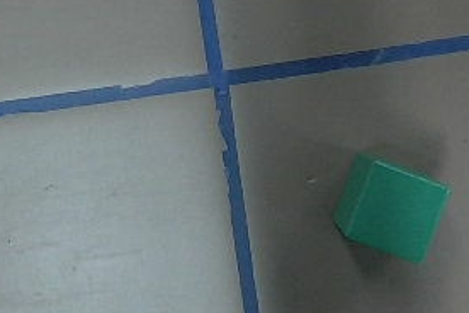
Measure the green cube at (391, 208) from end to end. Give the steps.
True size ~ 6.0 cm
Edges: (343, 191), (437, 225)
Size in pixels = sqrt((437 - 343)**2 + (225 - 191)**2) = 100 px
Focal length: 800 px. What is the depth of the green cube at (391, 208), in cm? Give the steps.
Distance = focal length * true size / size in pixels = 800 * 6.0 / 100 = 48.0 cm
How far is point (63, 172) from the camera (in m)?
0.52
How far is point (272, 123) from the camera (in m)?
0.51
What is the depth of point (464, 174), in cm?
51.9
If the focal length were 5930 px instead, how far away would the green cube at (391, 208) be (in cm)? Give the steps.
Distance = focal length * true size / size in pixels = 5930 * 6.0 / 100 = 355.8 cm
